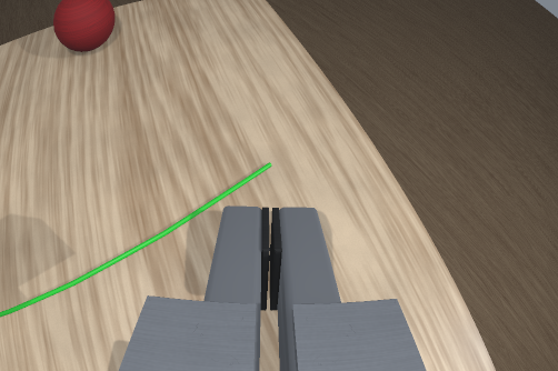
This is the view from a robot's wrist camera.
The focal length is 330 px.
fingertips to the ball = 10.7 in
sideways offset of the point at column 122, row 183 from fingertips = 4.0 in left
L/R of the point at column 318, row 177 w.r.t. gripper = right
